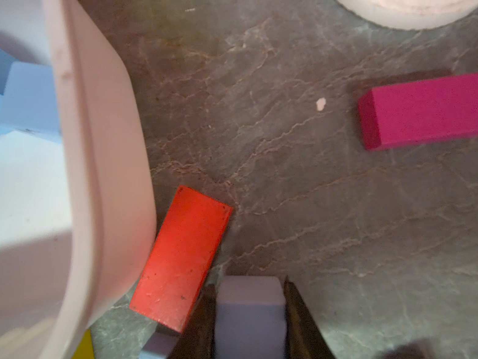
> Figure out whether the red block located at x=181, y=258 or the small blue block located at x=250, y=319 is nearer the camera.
The small blue block
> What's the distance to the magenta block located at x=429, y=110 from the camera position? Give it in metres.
About 0.103 m
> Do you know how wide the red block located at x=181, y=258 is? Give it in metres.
About 0.029 m
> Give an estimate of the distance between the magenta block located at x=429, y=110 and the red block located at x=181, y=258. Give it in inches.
About 5.6 in
